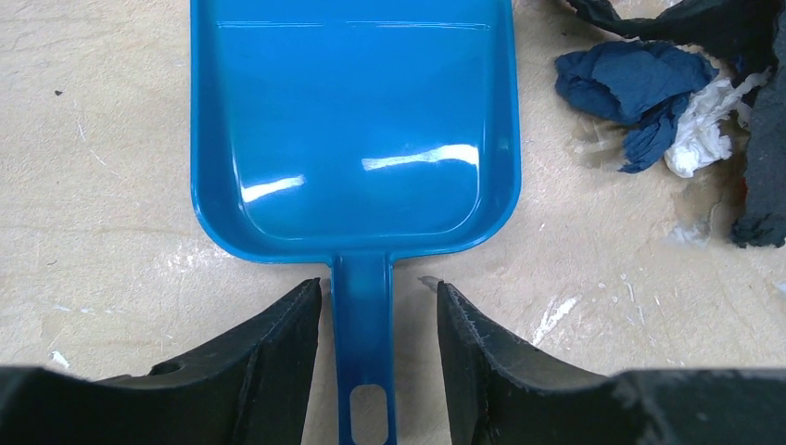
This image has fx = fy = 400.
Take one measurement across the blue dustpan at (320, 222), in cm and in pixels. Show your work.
Real size ≈ 10.5 cm
Opposite edges: (199, 222), (505, 222)
Size in pixels = 505 − 199 = 306 px
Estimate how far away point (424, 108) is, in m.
0.162
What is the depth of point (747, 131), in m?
0.163
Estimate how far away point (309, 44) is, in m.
0.160
